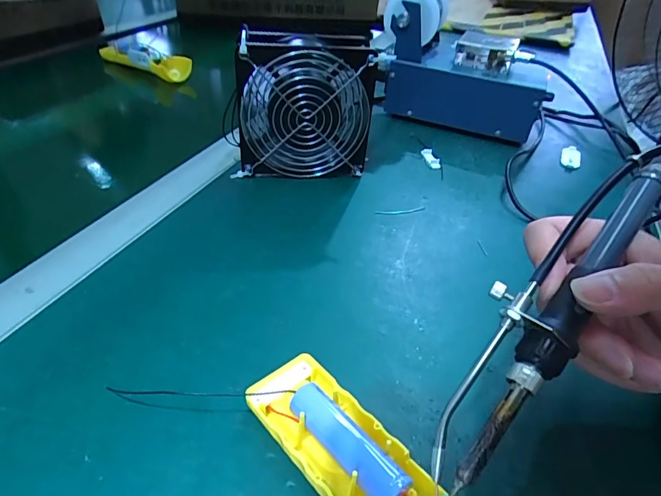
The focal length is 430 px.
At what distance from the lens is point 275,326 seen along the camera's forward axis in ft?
0.92

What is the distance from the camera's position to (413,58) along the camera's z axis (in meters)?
0.50

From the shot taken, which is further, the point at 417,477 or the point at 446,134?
the point at 446,134

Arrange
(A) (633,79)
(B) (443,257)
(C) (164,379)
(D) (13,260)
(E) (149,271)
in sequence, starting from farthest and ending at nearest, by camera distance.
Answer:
1. (D) (13,260)
2. (A) (633,79)
3. (B) (443,257)
4. (E) (149,271)
5. (C) (164,379)

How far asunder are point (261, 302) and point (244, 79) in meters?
0.19

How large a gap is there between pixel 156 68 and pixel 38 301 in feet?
1.37

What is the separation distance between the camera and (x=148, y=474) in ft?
0.68

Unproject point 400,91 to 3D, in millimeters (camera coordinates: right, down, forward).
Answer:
(85, -189, 518)

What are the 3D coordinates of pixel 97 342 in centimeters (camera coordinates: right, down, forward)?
(-14.2, 5.8, 26.1)

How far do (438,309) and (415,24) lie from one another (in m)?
0.34

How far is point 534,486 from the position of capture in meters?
0.21

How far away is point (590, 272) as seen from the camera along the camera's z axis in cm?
19.1

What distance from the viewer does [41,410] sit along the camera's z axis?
0.22 metres

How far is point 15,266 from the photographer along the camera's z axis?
0.75m

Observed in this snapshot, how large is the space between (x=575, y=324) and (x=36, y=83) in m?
0.96

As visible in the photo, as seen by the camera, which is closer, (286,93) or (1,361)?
(1,361)

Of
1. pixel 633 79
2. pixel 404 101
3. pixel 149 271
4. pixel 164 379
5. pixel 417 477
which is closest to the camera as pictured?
pixel 417 477

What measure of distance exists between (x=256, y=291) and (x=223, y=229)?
0.242 feet

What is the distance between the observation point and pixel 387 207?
392 mm

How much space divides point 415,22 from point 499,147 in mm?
171

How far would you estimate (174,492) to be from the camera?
20.2cm

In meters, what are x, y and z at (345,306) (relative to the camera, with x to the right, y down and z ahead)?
(0.010, 0.041, 0.297)
